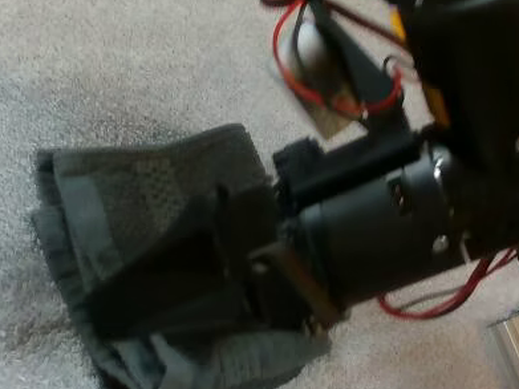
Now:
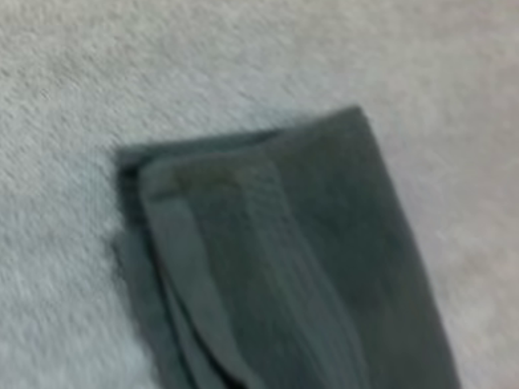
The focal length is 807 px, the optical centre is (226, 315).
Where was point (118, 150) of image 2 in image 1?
[39, 153]
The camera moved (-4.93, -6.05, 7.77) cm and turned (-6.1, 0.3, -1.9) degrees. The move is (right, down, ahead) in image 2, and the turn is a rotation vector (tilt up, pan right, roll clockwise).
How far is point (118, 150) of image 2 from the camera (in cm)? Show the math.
In image 1: (39, 153)
Lens distortion: small
With the camera's turn undone = (39, 153) rotated by (6.1, -0.3, 1.9) degrees = (36, 55)
Parallax in y = 55 - 150 = -95 px
Pixels from centre = 55 - 315 = -260 px
Depth = (focal length × move down - pixels from centre × move ahead) / parallax = (807 × (-6.05) - (-260) × 7.77) / (-95) = (-4882.35 - (-2020.2)) / (-95) = -2862.15 / (-95) = 30.1 cm
